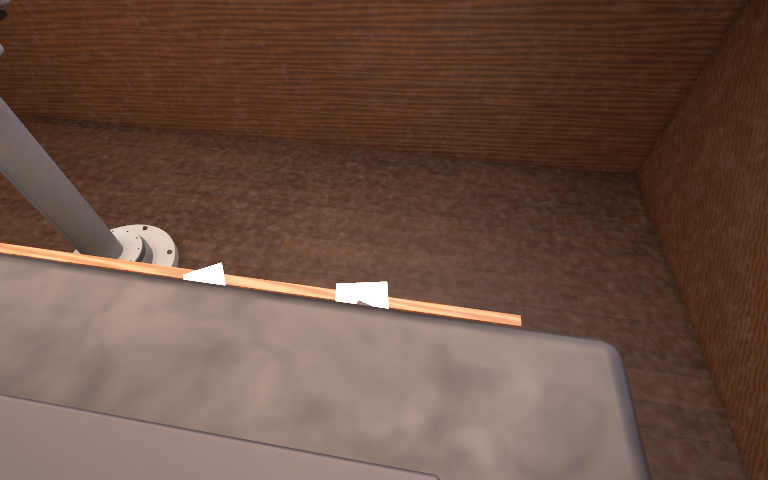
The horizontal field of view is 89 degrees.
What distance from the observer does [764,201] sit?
1434 millimetres

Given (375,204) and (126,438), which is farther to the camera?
(375,204)

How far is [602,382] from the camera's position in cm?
16.2

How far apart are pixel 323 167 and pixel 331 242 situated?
2.018 ft

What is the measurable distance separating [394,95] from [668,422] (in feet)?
6.481

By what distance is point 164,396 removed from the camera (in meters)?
0.159

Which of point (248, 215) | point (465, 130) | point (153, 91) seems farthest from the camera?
point (153, 91)

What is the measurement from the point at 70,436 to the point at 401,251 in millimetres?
1877

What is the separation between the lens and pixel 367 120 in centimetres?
239.1

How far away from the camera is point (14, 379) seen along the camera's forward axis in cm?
16.4

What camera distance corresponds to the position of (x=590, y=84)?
6.594ft

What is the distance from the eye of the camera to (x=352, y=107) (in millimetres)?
2339

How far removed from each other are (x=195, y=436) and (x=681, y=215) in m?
2.322

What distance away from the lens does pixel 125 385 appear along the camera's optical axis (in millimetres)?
162

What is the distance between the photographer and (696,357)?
1.642 meters

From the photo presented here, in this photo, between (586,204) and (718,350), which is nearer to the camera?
(718,350)

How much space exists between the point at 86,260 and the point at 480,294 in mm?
1497

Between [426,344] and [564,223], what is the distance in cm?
218.6

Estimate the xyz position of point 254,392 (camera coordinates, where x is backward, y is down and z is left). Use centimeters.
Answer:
(-16.0, 6.2, 5.3)

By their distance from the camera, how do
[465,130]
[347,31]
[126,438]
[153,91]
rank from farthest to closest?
[153,91]
[465,130]
[347,31]
[126,438]

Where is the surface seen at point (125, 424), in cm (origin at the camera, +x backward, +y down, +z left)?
(-14.8, 7.0, 9.8)

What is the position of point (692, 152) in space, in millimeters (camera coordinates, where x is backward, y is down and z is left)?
(-1872, -419, -1477)

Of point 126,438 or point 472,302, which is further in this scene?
point 472,302
